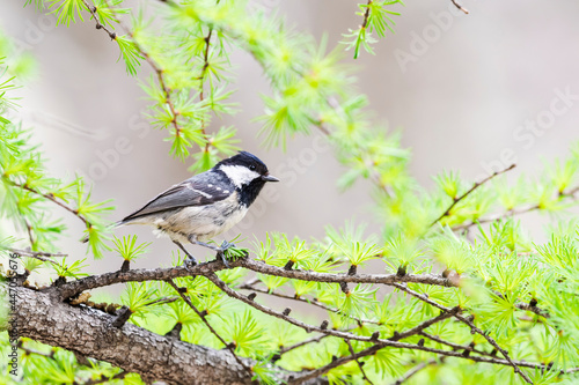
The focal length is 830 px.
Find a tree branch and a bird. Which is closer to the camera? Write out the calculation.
Tree branch: pixel (124, 343), depth ~ 47.6 cm
Bird: pixel (205, 204), depth ~ 56.9 cm
Depths: 47.6 < 56.9
Closer to the camera: tree branch
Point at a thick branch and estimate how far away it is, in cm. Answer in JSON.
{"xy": [249, 265], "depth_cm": 45.4}
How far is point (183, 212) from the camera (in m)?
0.562
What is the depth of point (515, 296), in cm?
41.3
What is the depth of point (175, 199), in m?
0.566
